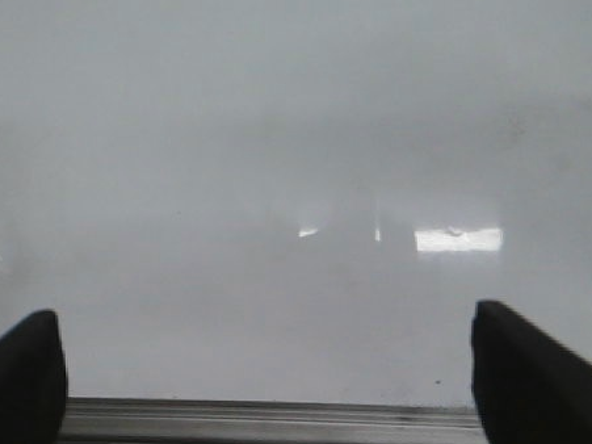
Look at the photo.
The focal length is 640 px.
quick q: the point at (143, 438) under 60 cm from the cam? Yes or no?
=> yes
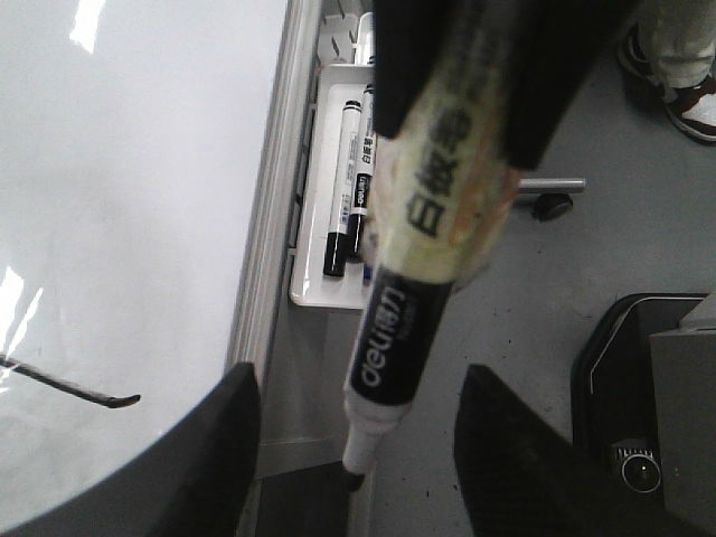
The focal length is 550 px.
quick q: the point at (67, 56) under 10 cm from the cam? Yes or no?
=> no
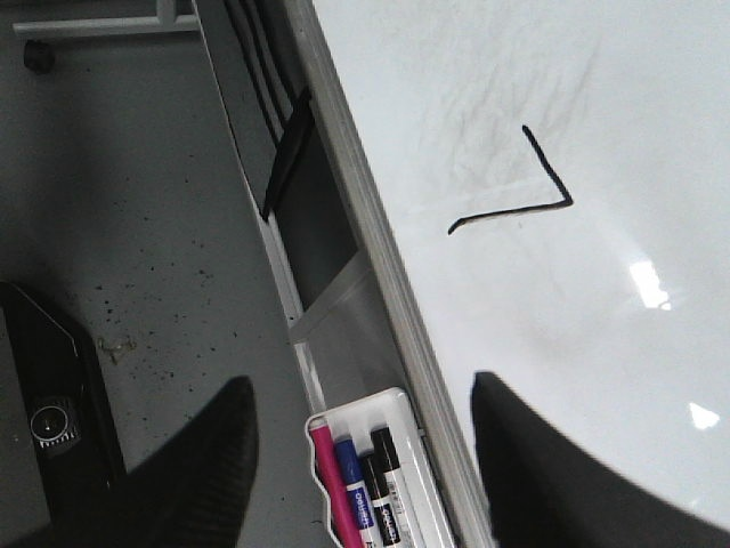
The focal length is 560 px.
quick q: the point at (156, 314) under 200 cm from the cam? Yes or no?
=> yes
